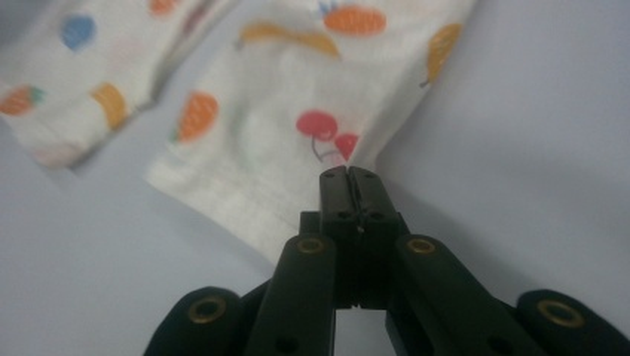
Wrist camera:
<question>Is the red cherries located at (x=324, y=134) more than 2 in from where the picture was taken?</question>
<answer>Yes</answer>
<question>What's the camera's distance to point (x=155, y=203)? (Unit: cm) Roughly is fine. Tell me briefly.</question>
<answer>In this image, the depth of point (x=155, y=203) is roughly 17 cm.</answer>
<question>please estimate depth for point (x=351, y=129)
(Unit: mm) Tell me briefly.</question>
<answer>Measured from the camera, point (x=351, y=129) is 129 mm away.</answer>
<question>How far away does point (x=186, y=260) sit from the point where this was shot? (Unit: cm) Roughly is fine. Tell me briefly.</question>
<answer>The range from the camera to point (x=186, y=260) is 15 cm.</answer>
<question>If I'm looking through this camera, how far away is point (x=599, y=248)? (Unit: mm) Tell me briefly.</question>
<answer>Relative to the camera, point (x=599, y=248) sits at a depth of 118 mm.</answer>
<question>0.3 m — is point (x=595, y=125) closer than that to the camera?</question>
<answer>Yes</answer>
